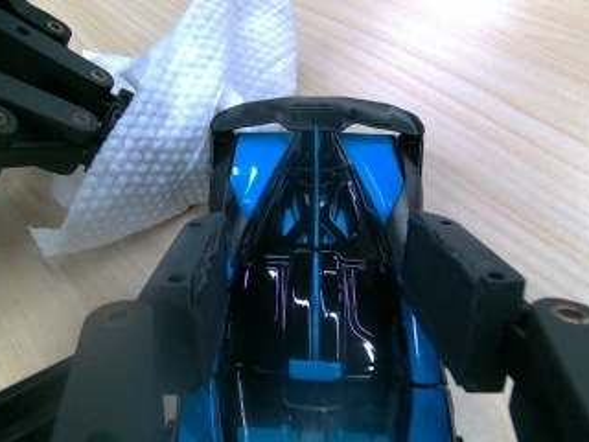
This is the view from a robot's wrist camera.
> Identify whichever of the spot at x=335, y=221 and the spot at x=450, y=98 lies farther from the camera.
The spot at x=450, y=98.
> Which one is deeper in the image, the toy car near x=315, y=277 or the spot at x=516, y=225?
The spot at x=516, y=225.
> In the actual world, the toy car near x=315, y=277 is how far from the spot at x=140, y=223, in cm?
~7.6 centimetres.
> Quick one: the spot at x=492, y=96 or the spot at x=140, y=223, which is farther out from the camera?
The spot at x=492, y=96.
